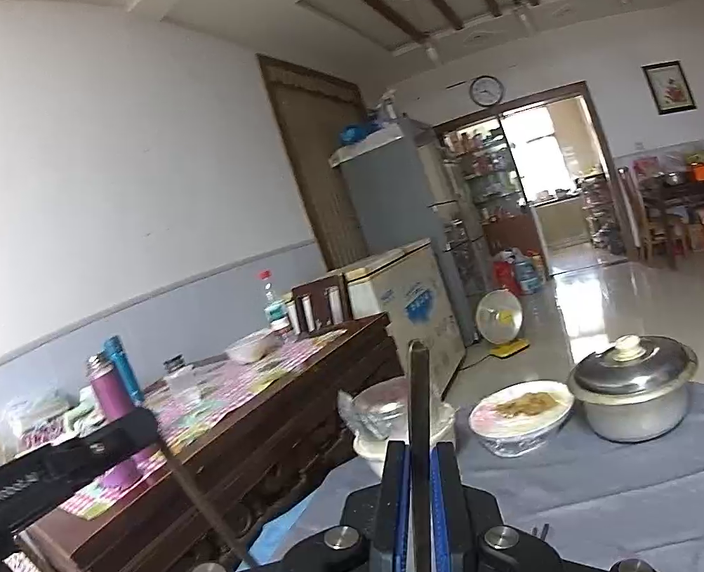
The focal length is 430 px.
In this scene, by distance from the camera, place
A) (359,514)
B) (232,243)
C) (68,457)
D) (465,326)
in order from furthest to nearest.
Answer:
(465,326)
(232,243)
(68,457)
(359,514)

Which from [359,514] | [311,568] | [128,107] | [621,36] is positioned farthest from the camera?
[621,36]

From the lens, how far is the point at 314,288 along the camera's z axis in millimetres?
1803

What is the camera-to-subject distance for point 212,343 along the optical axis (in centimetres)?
196.2

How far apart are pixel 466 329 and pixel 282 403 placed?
8.154 feet

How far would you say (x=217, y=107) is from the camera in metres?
2.384

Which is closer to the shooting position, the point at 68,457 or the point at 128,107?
the point at 68,457

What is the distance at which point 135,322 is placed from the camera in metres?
1.634

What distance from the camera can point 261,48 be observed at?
290.0 centimetres

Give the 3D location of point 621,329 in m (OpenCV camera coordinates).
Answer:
(1.744, 0.247, 2.410)

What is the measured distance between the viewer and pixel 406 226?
3.253 m

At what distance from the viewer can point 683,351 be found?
19.99 inches

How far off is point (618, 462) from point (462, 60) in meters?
4.914

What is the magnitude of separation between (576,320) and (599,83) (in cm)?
282.3

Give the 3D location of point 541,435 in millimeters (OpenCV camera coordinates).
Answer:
(312, 246, 636)

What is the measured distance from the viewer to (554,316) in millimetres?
3178

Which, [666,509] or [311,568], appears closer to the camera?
[311,568]

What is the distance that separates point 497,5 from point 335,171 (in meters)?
2.224

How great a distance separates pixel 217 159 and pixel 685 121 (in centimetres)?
451.5

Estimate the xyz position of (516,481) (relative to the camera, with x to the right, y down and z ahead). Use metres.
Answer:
(0.243, 0.293, 0.567)

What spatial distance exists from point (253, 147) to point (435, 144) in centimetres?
176.1

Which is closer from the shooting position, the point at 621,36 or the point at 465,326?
the point at 465,326

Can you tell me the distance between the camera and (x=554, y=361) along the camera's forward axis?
2382 mm
